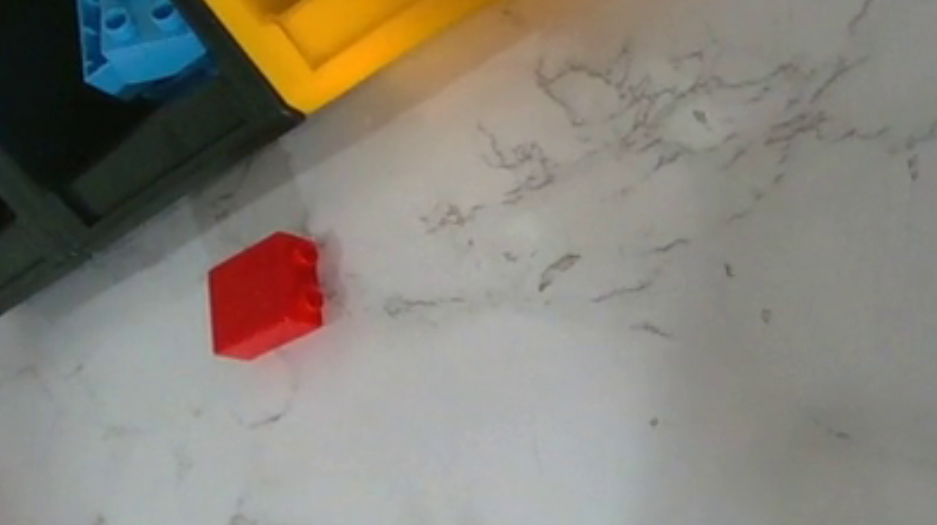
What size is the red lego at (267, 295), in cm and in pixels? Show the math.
Physical size ≈ 3.7 cm
Endpoints: (263, 240), (271, 351)
Size in the image = √((271 − 263)² + (351 − 240)²) = 111 px
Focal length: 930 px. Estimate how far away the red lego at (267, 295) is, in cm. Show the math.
Depth = focal length × physical size / size in the image = 930 × 3.7 / 111 = 31.0 cm
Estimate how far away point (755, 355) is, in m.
0.21
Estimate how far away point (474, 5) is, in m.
0.26
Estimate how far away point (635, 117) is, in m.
0.25
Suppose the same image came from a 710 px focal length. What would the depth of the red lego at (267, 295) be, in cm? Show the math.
Depth = focal length × physical size / size in the image = 710 × 3.7 / 111 = 23.7 cm
